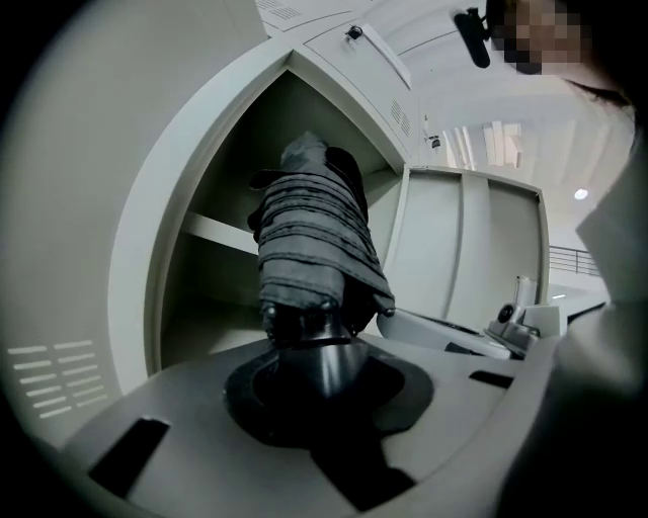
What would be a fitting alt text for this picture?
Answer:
Wide-angle view of a grey layered fabric bundle in front of an open pale cabinet.
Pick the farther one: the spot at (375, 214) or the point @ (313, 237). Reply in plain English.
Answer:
The spot at (375, 214).
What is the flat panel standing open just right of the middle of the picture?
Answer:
An open cabinet door
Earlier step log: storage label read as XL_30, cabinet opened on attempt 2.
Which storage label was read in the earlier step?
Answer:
The storage label was read as XL_30.
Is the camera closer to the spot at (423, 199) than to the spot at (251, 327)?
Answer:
Yes
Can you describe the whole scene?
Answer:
A fisheye view shows a bundled grey fabric item with dark edges standing in front of an open, pale cabinet with a shelf inside. The cabinet door is swung open to the right, and a person with a blurred face leans in at the upper right. The room beyond is bright and white, with a railing in the background.
